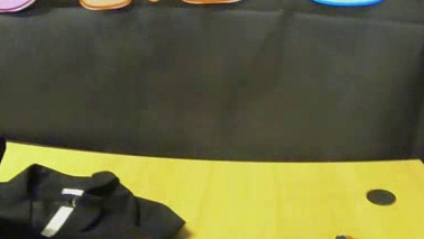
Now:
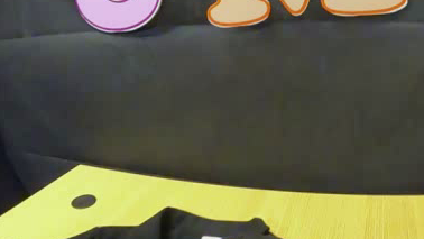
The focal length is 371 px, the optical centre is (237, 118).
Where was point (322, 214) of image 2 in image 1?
[169, 175]
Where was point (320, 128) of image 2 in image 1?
[166, 99]
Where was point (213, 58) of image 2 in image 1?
[82, 37]
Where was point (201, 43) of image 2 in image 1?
[73, 23]
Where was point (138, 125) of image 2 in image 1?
[15, 97]
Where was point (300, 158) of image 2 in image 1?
[149, 127]
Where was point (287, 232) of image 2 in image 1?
[136, 188]
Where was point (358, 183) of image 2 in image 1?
[200, 149]
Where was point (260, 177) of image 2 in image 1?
[117, 142]
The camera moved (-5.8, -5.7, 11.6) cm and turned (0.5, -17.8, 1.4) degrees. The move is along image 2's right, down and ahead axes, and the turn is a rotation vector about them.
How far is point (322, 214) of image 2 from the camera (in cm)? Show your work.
Same point in image 1: (169, 175)
Lens distortion: too large to triangulate
Depth by eye ≈ 59.9 cm
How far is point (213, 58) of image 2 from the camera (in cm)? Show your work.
Same point in image 1: (82, 37)
Lens distortion: too large to triangulate
Depth by eye ≈ 69.0 cm
